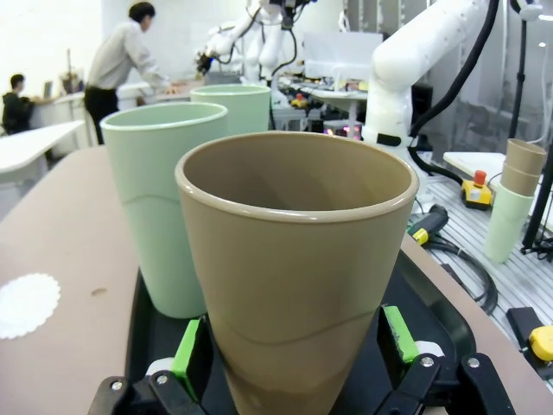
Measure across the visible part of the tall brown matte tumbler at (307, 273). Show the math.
Physical size ≈ 6.5 cm
Opposite edges: (197, 273), (390, 273)
Size in pixels = 390 - 197 = 193 px
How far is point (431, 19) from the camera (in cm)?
52.4
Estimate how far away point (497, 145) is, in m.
2.61
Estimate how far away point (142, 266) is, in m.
0.23
